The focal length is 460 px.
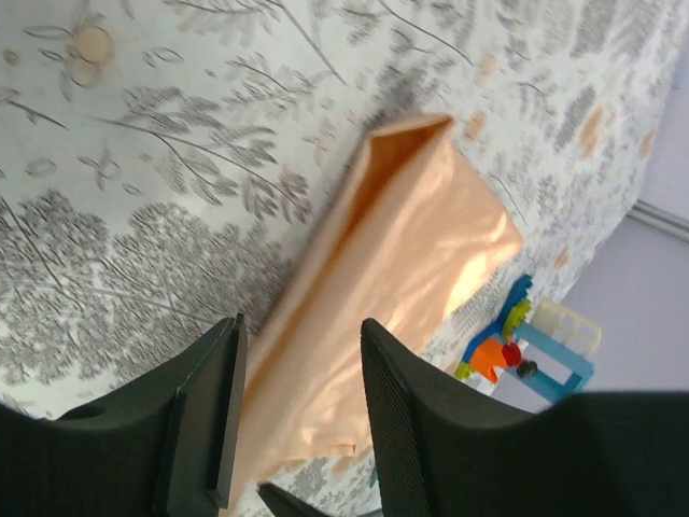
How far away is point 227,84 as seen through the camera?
15.6 cm

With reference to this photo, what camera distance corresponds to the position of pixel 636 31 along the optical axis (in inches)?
16.63

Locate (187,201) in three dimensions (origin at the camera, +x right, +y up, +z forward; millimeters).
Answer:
(-59, 21, 169)

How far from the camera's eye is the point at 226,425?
11.7cm

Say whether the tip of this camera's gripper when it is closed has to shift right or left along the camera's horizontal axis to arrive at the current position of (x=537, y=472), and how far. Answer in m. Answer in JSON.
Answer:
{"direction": "right", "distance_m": 0.032}

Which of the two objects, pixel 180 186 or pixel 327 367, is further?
pixel 327 367

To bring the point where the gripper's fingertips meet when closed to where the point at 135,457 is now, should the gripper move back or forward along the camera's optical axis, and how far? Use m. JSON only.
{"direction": "back", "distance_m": 0.092}

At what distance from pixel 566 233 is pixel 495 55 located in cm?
42.9

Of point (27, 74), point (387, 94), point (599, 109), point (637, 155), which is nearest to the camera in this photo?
point (27, 74)

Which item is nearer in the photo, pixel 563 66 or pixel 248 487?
pixel 248 487

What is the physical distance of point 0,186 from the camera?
0.392ft

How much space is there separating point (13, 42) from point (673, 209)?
1.036 meters

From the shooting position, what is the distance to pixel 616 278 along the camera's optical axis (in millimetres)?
932

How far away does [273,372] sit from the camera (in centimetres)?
26.3

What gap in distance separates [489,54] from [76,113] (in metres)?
0.225

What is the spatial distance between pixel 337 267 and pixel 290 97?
105mm

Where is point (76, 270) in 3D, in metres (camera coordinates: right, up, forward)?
(-0.091, -0.004, 0.149)

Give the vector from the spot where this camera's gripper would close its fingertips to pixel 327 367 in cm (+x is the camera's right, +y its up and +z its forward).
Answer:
(0.3, -5.3, 16.1)

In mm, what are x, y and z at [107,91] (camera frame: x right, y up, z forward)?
(-69, 48, 128)

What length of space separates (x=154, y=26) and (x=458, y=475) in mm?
136

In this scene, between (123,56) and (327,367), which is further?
(327,367)

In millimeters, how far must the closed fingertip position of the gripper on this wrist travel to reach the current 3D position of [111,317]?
77

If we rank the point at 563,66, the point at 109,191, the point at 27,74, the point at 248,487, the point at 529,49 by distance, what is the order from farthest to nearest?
the point at 563,66
the point at 248,487
the point at 529,49
the point at 109,191
the point at 27,74

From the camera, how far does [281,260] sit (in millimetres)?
226

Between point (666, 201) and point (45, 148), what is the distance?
1013 millimetres

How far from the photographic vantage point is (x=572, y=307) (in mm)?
944

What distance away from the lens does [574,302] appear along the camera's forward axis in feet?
3.103
